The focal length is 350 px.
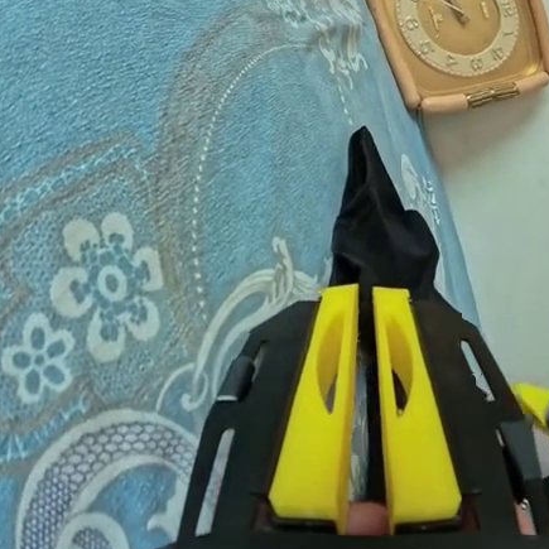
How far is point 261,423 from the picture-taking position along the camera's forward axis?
0.251 ft

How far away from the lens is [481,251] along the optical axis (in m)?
0.97

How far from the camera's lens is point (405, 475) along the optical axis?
0.195 ft

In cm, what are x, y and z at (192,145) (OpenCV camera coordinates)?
(-4.4, -6.6, 17.9)

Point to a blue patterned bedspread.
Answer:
(6, 167)

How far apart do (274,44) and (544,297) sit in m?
1.12

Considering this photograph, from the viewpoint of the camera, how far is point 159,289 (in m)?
0.14

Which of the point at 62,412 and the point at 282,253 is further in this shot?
the point at 282,253

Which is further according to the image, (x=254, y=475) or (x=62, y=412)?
(x=62, y=412)

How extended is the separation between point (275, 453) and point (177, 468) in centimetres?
7.5

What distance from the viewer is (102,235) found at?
0.13 meters

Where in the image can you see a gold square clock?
(456,19)

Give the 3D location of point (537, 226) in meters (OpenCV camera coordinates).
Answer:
(0.767, -0.161, 0.853)

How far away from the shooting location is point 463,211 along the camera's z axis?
0.94 meters

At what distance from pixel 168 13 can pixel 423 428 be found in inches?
9.44

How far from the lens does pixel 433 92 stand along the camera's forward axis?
725 mm

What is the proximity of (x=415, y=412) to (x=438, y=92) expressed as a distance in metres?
0.87

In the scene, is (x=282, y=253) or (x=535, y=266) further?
(x=535, y=266)

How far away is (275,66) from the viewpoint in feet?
0.93
